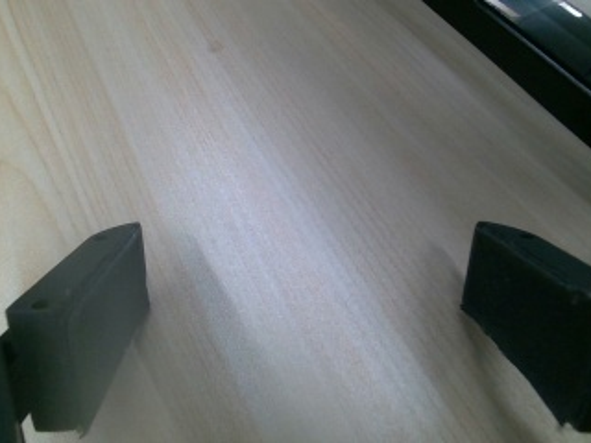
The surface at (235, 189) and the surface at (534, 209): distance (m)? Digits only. 0.086
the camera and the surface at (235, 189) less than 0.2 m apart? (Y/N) Y.
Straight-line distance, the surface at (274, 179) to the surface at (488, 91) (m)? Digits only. 0.080
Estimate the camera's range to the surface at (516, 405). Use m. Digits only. 0.093
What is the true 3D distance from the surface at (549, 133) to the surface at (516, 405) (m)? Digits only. 0.084
